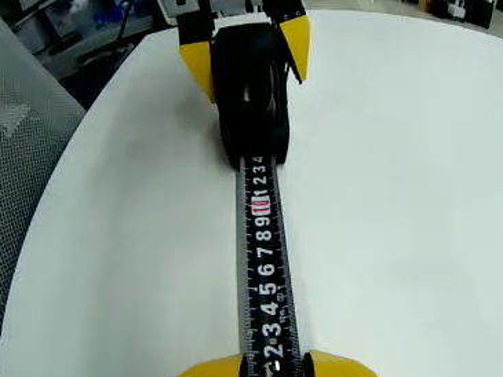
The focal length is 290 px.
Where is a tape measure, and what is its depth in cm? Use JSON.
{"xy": [272, 352], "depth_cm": 11.4}
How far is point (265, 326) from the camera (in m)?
0.12
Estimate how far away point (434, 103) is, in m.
0.25
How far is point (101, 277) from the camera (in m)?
0.15
